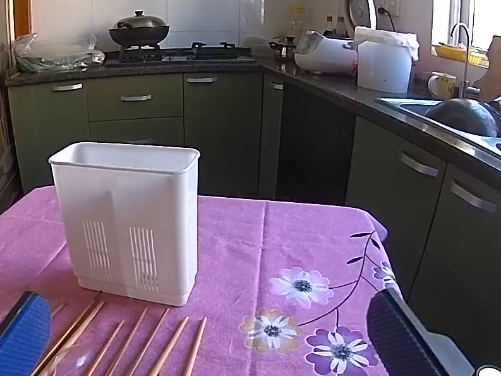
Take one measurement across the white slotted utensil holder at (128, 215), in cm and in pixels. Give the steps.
Physical span ≈ 16.5 cm
Edges: (122, 296), (125, 144)
Span in the image = √((125 − 122)² + (296 − 144)²) = 152 px
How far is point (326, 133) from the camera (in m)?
1.290
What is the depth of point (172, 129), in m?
1.934
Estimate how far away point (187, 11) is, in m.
2.196
